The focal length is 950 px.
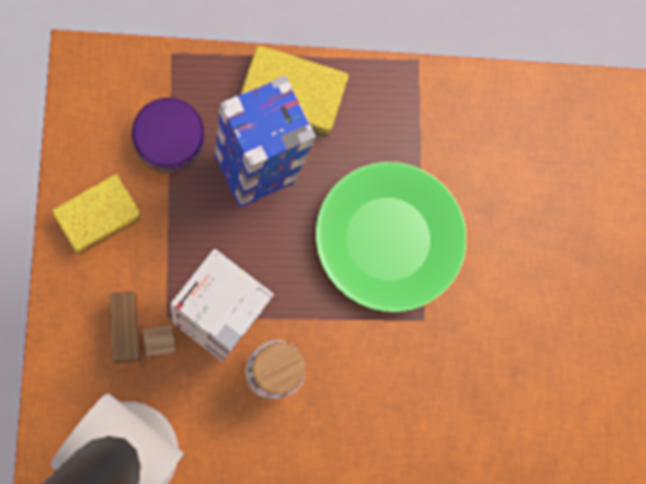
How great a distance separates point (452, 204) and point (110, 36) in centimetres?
45.7

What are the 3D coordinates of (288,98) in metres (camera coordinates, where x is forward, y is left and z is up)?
(0.952, 0.035, 0.144)

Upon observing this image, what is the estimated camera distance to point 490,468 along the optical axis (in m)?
1.108

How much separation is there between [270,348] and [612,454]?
0.436 meters

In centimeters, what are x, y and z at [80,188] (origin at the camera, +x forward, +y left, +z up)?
(109.9, 28.6, 6.4)

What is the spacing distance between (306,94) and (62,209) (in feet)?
1.038

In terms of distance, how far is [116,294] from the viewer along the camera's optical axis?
1.039 m

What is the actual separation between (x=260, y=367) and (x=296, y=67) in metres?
0.369

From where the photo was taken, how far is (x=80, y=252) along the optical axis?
1075 millimetres

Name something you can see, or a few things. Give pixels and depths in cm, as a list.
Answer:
- sponge [98, 215]: 106.7 cm
- plate [391, 236]: 113.7 cm
- box [261, 141]: 94.0 cm

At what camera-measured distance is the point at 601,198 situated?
1.187 meters

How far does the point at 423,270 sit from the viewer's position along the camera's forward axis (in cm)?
113.2

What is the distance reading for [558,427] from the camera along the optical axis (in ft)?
3.702

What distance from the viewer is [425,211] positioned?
1.145m

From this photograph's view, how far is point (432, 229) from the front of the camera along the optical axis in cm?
114.3
